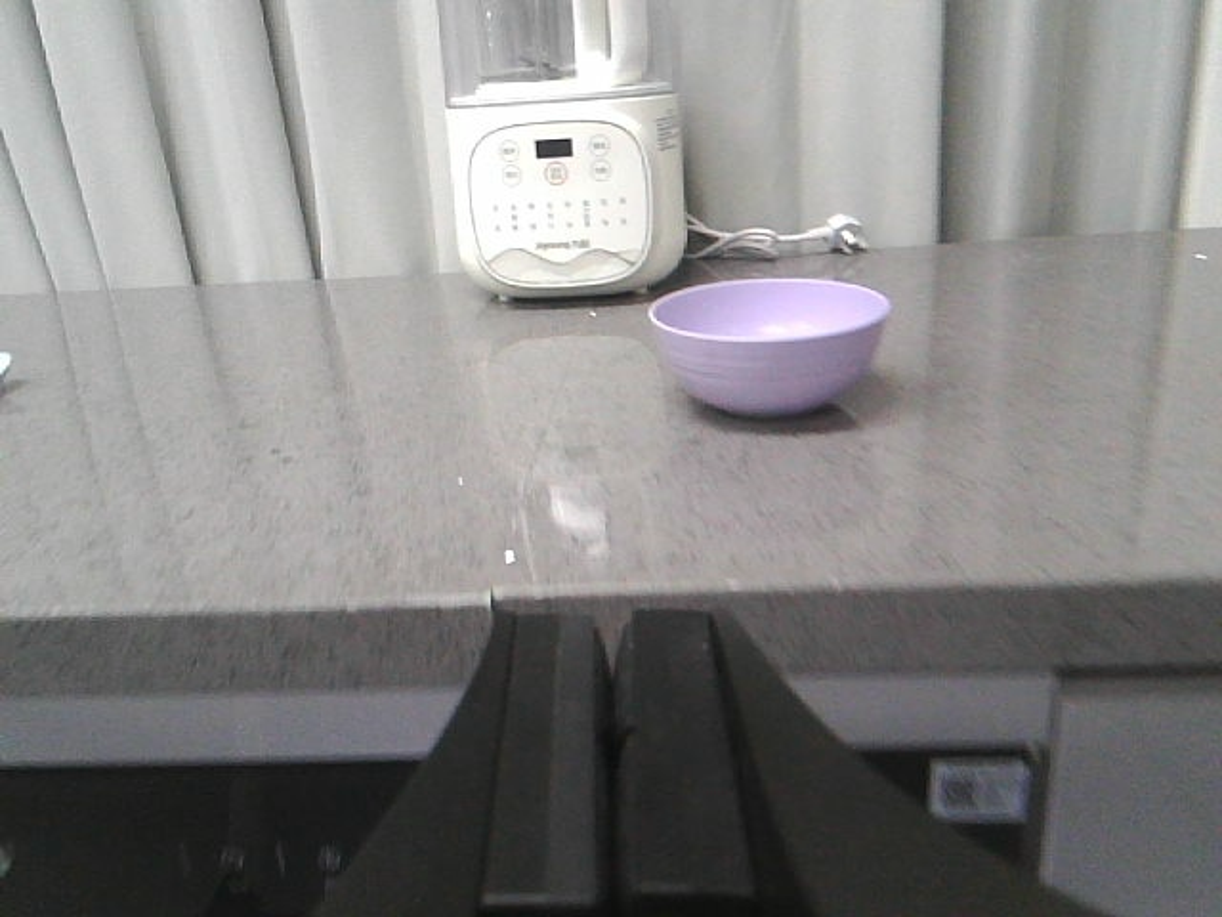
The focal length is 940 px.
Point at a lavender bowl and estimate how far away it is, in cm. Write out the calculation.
Position in the image: (760, 348)
Edges: (661, 347), (875, 347)
Span in the image = 875 − 661 = 214 px
Physical span ≈ 11.4 cm
Depth = focal length × physical span / span in the image = 940 × 11.4 / 214 = 50.1 cm
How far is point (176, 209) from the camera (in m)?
1.005
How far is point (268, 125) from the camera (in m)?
0.958
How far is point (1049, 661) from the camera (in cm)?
37.5
